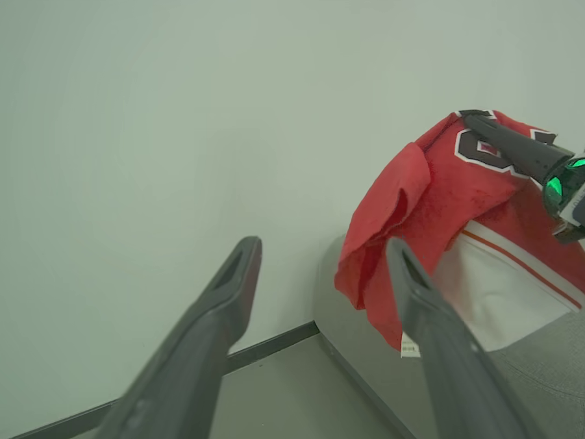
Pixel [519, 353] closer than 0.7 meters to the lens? Yes.
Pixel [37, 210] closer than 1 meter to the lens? Yes.
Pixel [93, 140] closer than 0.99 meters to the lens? Yes.
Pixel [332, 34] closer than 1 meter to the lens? Yes.
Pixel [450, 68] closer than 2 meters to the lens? Yes.
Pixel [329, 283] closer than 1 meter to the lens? Yes.
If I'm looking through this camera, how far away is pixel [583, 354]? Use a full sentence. From the lens, pixel [583, 354] is about 0.373 meters away.
